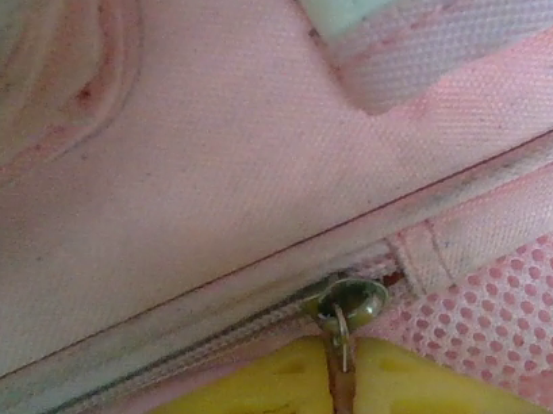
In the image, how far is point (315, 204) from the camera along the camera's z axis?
0.087 metres

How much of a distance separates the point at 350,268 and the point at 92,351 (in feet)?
0.151

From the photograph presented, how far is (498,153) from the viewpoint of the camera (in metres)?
0.084

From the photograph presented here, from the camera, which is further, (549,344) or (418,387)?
(549,344)

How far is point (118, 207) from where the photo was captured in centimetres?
9.0

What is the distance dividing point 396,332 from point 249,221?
3.3cm

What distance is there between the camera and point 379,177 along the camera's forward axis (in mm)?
85

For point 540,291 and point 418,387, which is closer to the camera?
point 418,387

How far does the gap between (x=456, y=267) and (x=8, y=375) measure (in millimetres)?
79

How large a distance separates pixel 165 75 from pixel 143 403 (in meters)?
0.059

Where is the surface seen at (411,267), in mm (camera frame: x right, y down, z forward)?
(22, 10, 85)

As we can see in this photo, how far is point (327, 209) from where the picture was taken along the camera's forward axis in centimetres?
8.7

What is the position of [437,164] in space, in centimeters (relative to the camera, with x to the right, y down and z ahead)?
(2.6, -0.7, 8.4)

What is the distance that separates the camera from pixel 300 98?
3.25 inches

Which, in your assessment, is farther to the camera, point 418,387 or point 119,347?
point 119,347

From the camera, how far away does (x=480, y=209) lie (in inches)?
3.36

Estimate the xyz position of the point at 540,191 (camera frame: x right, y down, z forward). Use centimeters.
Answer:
(4.5, -0.3, 8.5)

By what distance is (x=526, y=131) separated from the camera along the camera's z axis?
0.083 meters

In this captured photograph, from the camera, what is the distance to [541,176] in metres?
0.084

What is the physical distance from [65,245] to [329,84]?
0.051 metres

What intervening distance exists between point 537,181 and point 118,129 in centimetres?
7.0
